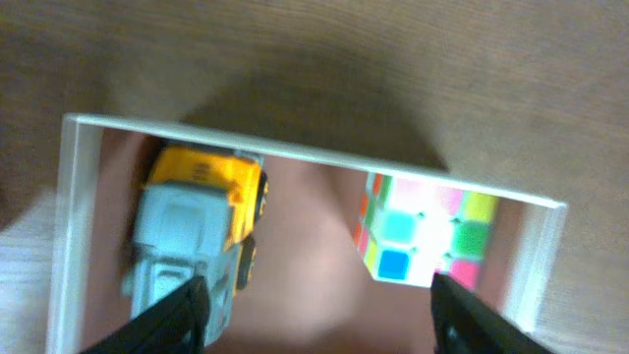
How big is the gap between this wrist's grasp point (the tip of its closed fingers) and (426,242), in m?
0.089

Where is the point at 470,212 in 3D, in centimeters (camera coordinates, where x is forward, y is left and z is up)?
(16.0, -8.0, -1.9)

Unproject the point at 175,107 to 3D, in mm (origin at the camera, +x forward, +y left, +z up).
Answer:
(205, 88, 44)

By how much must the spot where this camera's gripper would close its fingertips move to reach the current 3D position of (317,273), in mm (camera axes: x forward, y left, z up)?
(127, -5, -33)

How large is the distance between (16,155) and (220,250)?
0.540 feet

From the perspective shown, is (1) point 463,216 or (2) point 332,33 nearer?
(1) point 463,216

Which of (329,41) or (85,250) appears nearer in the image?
(85,250)

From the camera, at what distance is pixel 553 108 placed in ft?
0.708

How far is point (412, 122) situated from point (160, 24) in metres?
0.173

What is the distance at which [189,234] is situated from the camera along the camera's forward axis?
14.3 centimetres

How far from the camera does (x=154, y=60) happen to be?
20.1cm

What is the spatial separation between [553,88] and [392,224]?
15.9 centimetres

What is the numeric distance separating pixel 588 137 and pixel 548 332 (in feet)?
0.480

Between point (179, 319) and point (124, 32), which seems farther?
point (124, 32)

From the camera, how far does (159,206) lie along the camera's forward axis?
143mm

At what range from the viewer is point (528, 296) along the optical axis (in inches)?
9.14

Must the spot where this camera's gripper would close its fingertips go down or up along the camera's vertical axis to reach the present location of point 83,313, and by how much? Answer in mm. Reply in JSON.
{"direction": "down", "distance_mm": 29}

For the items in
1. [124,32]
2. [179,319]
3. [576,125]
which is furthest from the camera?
[576,125]

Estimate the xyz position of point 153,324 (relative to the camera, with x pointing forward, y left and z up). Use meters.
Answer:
(0.066, 0.033, -0.031)

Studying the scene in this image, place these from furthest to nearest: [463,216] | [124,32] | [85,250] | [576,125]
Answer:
[576,125] → [124,32] → [463,216] → [85,250]

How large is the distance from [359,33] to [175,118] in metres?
0.130

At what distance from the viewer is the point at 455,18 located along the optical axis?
0.674ft

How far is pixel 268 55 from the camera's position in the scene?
0.203 meters

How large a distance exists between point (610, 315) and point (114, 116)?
0.380 metres

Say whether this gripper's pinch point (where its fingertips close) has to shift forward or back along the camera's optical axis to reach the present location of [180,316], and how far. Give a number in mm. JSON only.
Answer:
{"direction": "back", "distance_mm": 19}

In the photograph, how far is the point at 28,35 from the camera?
196mm

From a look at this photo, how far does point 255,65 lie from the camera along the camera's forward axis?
20.4 cm
